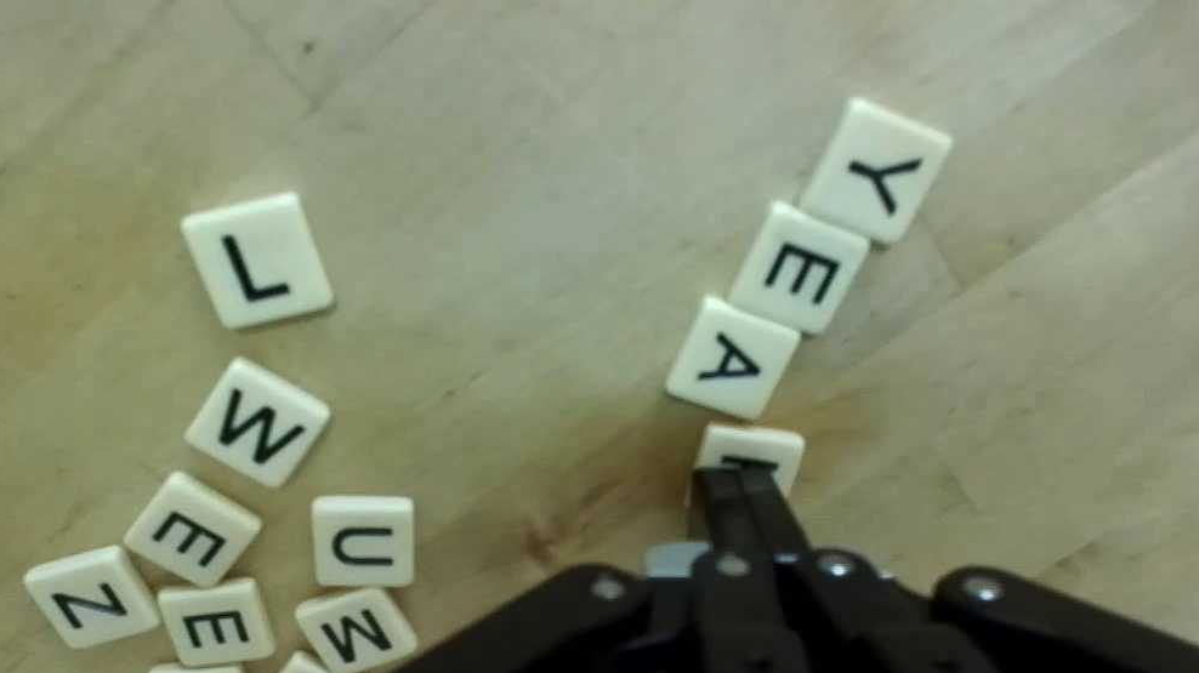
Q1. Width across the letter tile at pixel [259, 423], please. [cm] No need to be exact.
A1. Around 2 centimetres

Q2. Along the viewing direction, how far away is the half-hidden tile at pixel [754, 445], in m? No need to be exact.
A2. Around 0.17 metres

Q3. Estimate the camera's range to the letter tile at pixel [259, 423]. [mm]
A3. Around 156 millimetres

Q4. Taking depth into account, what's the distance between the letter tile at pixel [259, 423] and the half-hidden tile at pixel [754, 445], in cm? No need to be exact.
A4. Around 9 centimetres

